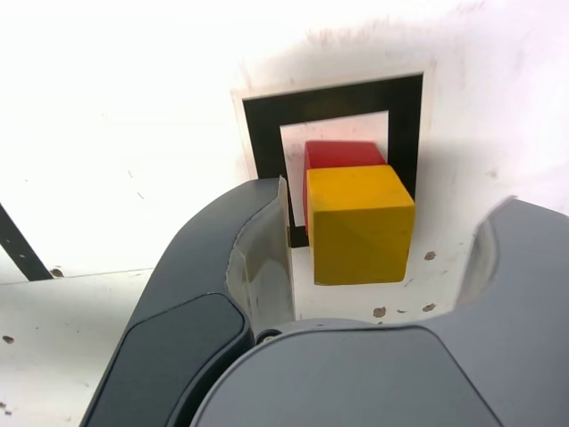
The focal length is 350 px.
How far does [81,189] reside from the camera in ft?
0.718

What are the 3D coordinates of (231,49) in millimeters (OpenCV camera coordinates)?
(-27, -83, 176)

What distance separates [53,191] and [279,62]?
0.163 metres

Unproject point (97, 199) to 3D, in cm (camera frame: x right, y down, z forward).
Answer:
(-12.1, -0.9, 22.3)

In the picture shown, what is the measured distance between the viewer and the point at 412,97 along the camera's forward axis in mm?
190

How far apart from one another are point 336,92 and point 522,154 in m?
0.120

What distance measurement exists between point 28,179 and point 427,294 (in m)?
0.291

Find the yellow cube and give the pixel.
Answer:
(359, 224)

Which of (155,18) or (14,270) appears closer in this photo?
(155,18)

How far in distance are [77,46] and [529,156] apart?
0.854 ft

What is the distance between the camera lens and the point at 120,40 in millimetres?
173

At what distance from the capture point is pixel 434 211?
0.230 m

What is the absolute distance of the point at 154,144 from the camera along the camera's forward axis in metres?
0.203

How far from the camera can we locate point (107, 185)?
0.218 metres

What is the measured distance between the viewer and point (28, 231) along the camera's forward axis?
0.775 ft

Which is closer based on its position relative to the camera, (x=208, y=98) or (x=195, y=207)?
(x=208, y=98)

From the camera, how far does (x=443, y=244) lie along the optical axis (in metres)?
0.246

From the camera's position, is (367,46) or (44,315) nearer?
(367,46)
